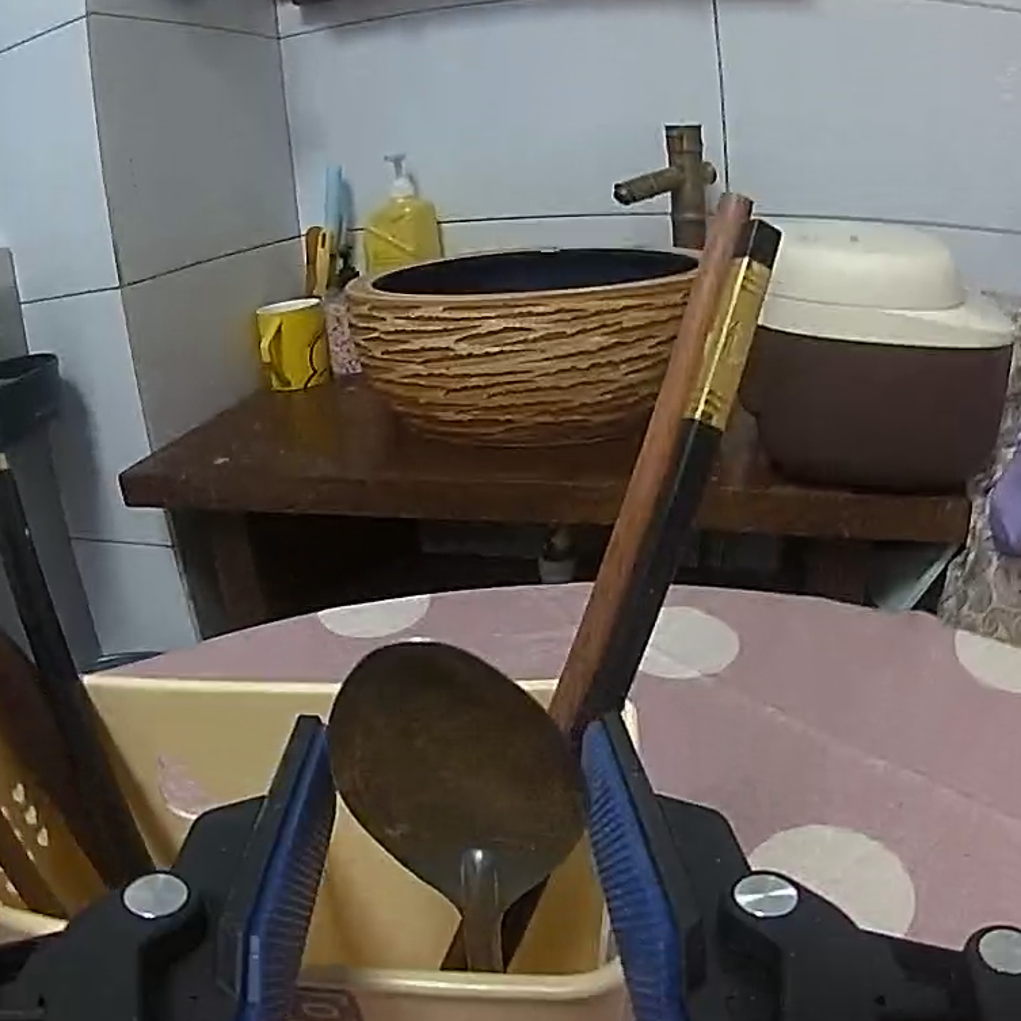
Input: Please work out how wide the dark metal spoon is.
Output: 3.2 cm
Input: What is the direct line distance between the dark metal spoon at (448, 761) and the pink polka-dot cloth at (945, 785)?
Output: 29.0 cm
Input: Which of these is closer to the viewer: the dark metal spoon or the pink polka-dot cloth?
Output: the dark metal spoon
